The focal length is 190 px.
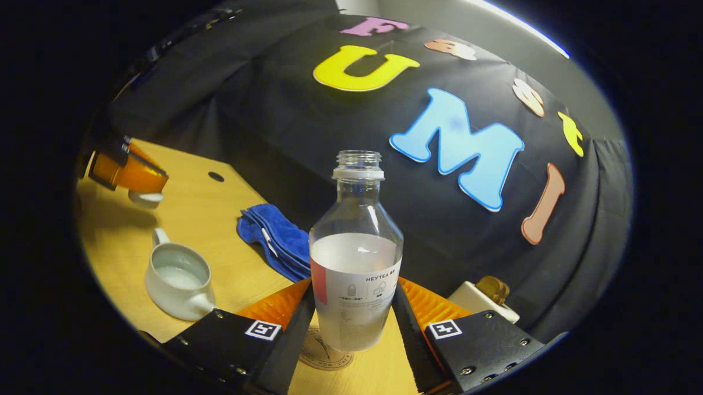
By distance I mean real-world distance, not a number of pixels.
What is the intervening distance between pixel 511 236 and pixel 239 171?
0.884 metres

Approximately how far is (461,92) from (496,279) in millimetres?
625

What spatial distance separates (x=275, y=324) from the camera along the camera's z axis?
0.228 feet

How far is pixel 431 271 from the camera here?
1.367 ft

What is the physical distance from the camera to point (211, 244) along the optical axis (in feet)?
0.750

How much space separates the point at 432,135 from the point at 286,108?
45.8 centimetres

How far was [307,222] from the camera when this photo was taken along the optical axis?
508 millimetres

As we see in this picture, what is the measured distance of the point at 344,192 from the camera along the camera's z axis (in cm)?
10.3

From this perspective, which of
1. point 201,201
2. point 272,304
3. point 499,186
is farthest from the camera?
point 499,186

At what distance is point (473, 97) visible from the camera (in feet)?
1.422

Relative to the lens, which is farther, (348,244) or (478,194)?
(478,194)

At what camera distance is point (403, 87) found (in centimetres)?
47.9

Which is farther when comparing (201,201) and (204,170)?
(204,170)

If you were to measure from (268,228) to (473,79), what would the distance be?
0.829 metres

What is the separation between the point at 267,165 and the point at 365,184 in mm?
519

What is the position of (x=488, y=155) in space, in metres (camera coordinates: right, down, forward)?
(0.379, -0.134, 0.406)

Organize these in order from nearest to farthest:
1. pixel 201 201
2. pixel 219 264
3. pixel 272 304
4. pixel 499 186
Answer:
pixel 272 304, pixel 219 264, pixel 201 201, pixel 499 186

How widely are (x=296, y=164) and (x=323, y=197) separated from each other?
0.141m

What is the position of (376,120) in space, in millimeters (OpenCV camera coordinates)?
(69, -245, 483)

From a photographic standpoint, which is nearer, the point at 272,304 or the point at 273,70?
the point at 272,304

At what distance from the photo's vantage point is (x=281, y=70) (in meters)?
0.517

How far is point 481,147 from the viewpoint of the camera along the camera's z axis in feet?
1.354

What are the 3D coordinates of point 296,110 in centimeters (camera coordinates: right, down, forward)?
(-17.5, -31.2, 51.6)
